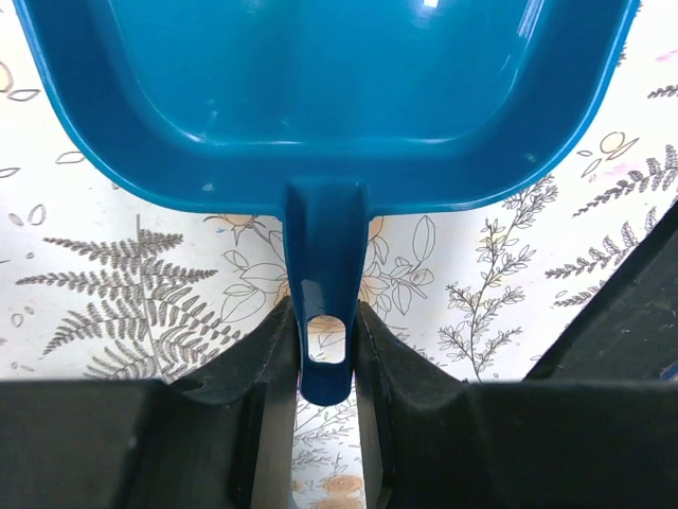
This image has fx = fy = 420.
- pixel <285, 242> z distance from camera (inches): 4.0
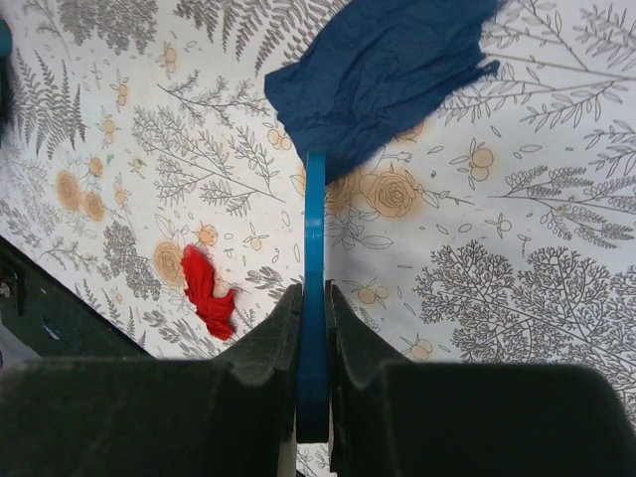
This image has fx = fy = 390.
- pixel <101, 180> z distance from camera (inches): 13.9
